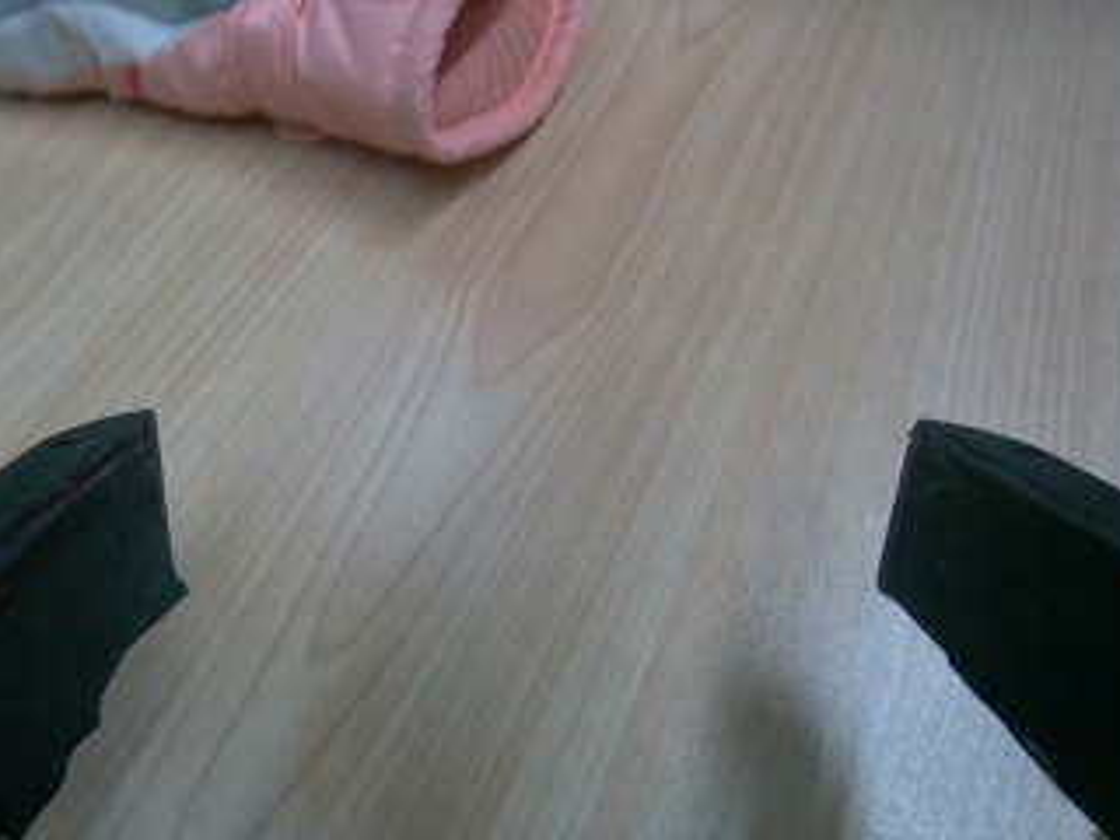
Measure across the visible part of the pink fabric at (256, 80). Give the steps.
Physical size: about 13.9 cm
Edge pixels: (71, 80), (561, 80)
Size in the image = 561 - 71 = 490 px
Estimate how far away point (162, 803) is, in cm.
11.1
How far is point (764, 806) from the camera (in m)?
0.103
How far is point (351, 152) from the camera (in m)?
0.198
